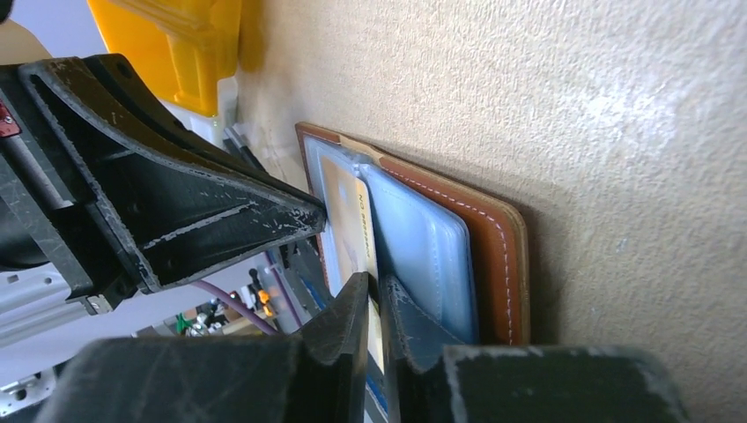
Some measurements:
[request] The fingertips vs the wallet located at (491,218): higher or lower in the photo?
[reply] The fingertips are lower in the photo.
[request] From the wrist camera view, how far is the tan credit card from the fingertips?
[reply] 1.4 inches from the fingertips.
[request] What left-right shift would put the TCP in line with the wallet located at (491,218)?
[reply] Close to 1.0 inches right.
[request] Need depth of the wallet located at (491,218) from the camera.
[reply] 3.3 inches or so.
